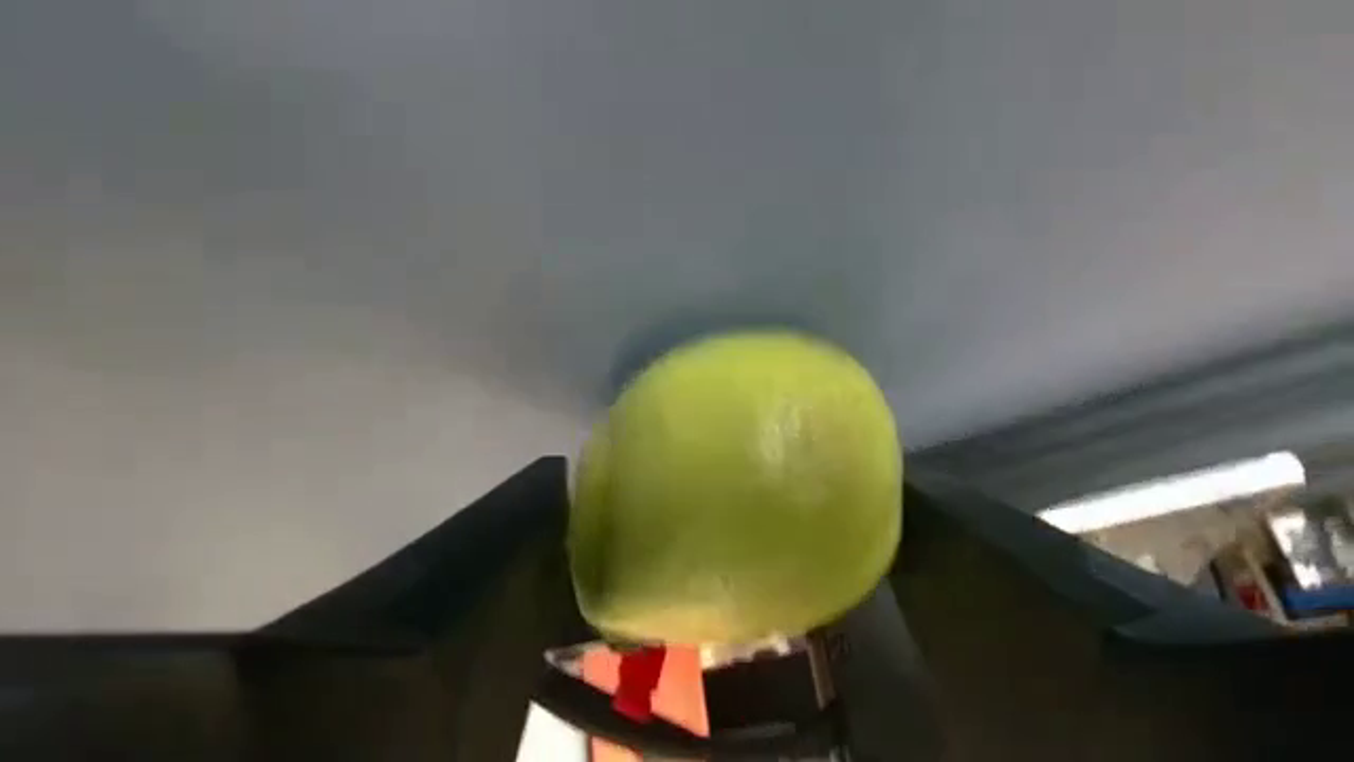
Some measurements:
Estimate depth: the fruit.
8.6 centimeters

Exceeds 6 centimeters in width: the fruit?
No

